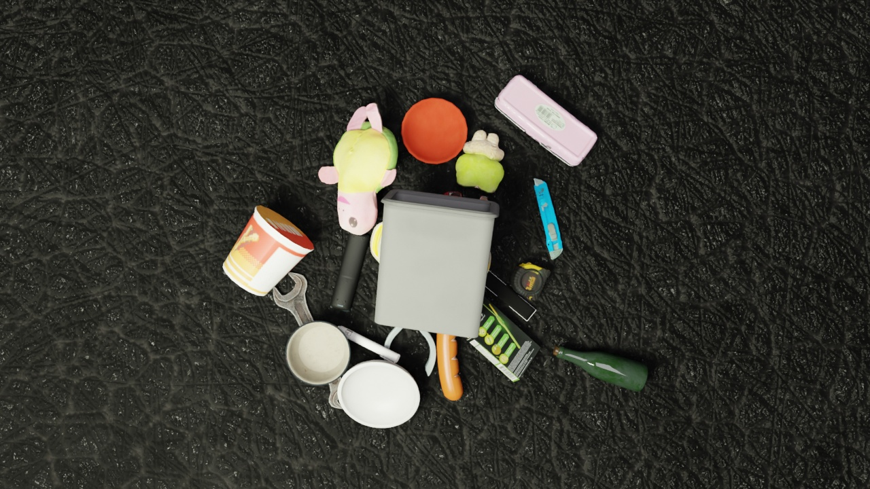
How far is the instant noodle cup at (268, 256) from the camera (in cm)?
112.1
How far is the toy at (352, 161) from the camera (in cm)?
113.4
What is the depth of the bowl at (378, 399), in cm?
114.6
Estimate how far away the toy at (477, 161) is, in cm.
116.7
